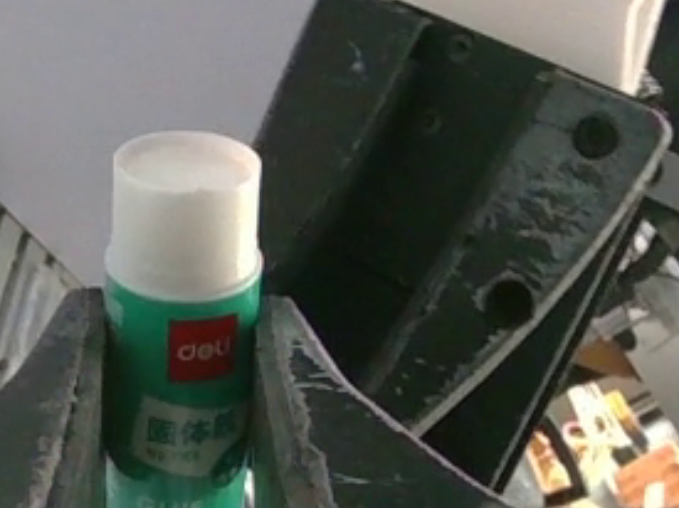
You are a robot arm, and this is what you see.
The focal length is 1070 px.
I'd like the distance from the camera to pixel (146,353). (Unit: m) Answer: Approx. 0.130 metres
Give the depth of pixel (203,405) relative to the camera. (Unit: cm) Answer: Approx. 13.5 centimetres
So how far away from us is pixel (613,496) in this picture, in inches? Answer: Approx. 171.8 inches
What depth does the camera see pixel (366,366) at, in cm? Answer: Approx. 20.0 centimetres
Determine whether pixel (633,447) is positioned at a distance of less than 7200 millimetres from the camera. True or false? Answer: True
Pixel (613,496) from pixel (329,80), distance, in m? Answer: Approx. 4.396 metres
